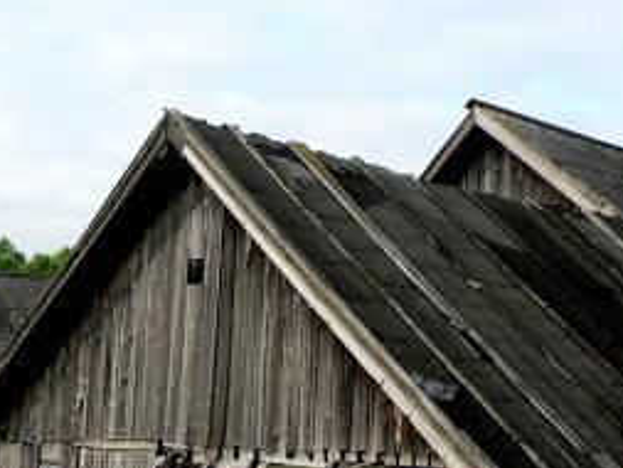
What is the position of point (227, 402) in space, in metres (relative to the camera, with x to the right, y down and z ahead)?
(-0.89, 1.78, 15.60)

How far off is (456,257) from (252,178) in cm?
243

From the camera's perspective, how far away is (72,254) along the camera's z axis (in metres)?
17.1

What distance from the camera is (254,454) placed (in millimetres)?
15196

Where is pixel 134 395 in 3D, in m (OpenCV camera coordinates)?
(-2.04, 1.86, 16.96)

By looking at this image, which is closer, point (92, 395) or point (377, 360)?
point (377, 360)

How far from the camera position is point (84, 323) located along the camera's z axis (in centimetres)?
1781

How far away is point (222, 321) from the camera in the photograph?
15802 mm

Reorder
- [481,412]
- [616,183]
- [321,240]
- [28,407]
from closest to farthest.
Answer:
[481,412]
[321,240]
[28,407]
[616,183]

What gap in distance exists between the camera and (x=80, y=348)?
17886mm

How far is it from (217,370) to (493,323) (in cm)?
304

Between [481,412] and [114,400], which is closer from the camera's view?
[481,412]

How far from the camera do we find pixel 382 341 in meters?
13.3

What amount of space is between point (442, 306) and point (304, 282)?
141cm

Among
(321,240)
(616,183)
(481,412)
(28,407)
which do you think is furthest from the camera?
(616,183)

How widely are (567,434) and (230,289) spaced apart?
4.39 m

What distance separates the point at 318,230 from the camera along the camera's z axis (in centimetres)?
1536

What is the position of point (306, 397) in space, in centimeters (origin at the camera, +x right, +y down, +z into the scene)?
(-5, 162, 1460)

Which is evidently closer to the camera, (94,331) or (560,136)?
(94,331)

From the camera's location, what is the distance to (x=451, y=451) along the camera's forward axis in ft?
40.4

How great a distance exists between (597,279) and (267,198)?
469 cm

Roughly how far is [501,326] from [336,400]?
185cm

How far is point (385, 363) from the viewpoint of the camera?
1318 cm
